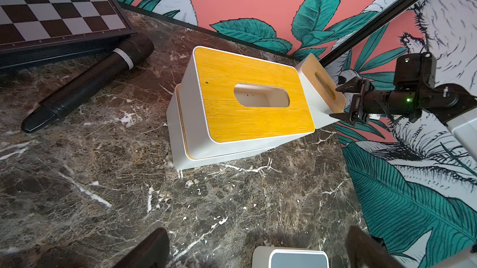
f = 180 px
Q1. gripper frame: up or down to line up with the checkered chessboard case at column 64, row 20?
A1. up

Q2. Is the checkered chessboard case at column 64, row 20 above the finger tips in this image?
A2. yes

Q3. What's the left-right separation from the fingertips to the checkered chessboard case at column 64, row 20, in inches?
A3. left by 12.2 in

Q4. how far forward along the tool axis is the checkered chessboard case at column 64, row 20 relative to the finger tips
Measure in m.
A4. 0.280 m

